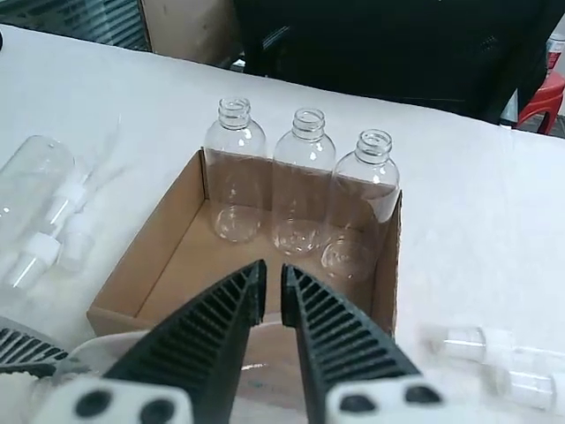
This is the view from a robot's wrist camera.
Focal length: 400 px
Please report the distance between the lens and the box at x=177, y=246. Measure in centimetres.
That's 30.6 cm.

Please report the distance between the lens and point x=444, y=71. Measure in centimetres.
That's 58.4 cm.

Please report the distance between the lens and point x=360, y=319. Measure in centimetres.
That's 10.4 cm.

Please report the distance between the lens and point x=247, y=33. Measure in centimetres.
That's 65.7 cm.

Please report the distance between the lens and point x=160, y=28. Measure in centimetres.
That's 117.9 cm.

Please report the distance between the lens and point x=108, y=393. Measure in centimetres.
That's 7.1 cm.

